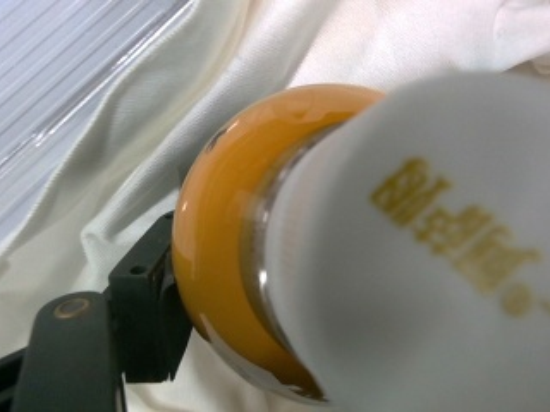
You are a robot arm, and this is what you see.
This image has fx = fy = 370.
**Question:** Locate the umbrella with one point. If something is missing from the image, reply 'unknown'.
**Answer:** unknown

